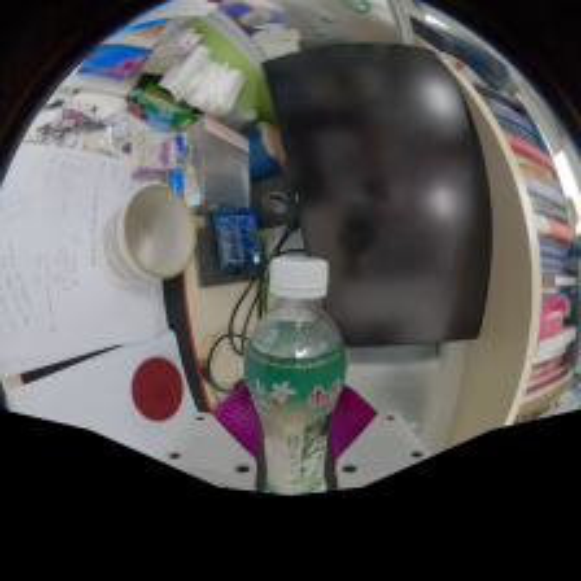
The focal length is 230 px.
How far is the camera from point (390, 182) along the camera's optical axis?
10.78 inches

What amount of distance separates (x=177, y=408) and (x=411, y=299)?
38.8cm

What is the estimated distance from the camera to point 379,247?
12.55 inches

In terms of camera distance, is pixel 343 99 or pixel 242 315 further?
pixel 242 315

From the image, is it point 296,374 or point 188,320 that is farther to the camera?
point 188,320

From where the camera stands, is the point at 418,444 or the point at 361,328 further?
the point at 361,328

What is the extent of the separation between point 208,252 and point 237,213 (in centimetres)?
9.1

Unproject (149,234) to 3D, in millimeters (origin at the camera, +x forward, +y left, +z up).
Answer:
(226, 168, 65)

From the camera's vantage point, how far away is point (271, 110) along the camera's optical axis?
364 millimetres

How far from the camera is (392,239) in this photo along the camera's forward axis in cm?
30.7

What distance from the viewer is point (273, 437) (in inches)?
4.13

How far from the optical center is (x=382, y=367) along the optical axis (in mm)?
447

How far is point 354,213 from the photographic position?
0.313 metres

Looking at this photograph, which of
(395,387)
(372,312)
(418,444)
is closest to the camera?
(418,444)

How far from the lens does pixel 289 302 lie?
102 mm

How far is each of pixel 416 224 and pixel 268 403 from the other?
12.04 inches

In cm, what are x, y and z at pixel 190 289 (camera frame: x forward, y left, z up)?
(32.0, 15.1, 0.1)

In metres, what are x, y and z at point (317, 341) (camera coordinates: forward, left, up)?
(0.096, -0.012, -0.022)

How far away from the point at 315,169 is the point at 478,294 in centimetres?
33.3

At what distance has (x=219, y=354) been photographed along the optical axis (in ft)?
1.206

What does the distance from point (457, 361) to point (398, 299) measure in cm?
23.5

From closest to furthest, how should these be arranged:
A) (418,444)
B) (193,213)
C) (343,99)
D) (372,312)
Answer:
(418,444), (343,99), (193,213), (372,312)

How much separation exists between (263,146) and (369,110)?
217mm
